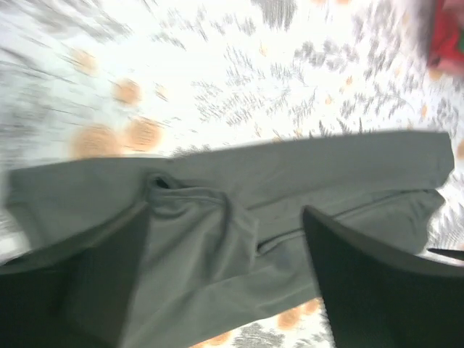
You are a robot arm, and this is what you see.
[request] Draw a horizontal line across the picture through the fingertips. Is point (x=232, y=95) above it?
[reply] Yes.
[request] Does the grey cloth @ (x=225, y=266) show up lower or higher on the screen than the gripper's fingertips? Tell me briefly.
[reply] The grey cloth @ (x=225, y=266) is lower in the photo.
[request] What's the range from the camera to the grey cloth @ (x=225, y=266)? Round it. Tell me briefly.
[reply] In camera coordinates, the grey cloth @ (x=225, y=266) has a depth of 0.29 metres.
